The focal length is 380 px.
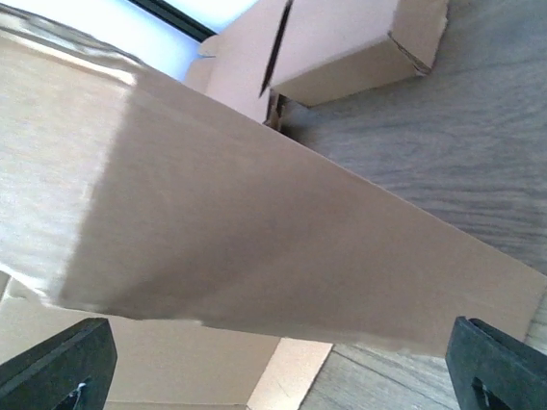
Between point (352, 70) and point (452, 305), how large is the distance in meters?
0.277

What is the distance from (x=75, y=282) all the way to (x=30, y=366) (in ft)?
0.068

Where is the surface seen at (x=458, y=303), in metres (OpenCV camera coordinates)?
(0.090, 0.048, 0.182)

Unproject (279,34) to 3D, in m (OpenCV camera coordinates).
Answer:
(0.010, -0.259, 0.565)

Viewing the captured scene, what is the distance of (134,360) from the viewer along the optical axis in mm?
326

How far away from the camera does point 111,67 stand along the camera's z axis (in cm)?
8.4

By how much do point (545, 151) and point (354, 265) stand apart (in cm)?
20.1

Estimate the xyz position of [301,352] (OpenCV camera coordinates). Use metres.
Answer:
(0.029, 0.148, 0.375)

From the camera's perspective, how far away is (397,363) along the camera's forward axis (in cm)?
29.3

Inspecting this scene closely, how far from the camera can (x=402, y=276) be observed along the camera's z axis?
0.154 meters

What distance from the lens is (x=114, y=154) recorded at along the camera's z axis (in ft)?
0.283

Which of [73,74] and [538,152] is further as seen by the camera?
[538,152]

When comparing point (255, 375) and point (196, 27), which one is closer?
point (255, 375)

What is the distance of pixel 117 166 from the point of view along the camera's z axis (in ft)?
0.285

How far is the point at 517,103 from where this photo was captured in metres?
0.276

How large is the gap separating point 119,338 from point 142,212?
266mm

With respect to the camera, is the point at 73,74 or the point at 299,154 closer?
the point at 73,74

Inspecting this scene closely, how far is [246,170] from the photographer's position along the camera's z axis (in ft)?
0.346

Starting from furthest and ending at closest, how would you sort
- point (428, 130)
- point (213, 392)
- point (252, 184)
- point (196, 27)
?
point (196, 27)
point (213, 392)
point (428, 130)
point (252, 184)

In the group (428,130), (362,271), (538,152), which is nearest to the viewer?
(362,271)

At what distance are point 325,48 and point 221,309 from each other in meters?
0.350

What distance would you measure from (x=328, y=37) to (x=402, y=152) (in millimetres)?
148

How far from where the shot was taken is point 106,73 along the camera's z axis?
8.4 cm
